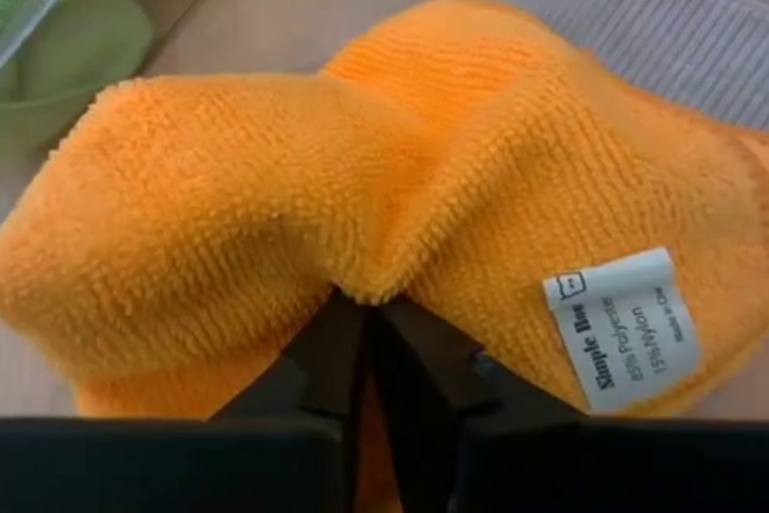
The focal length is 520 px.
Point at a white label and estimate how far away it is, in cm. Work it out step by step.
Location: (623, 328)
Endpoints: (605, 265), (648, 399)
Apparent size = sqrt((648 - 605)^2 + (399 - 265)^2) = 141 px
Physical size ≈ 2.6 cm
Depth = focal length * physical size / apparent size = 520 * 2.6 / 141 = 9.6 cm
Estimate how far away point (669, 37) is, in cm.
16.0
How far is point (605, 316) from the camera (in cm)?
9.4
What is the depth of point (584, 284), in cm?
9.4
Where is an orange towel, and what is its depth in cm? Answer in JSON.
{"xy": [358, 275], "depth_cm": 9.5}
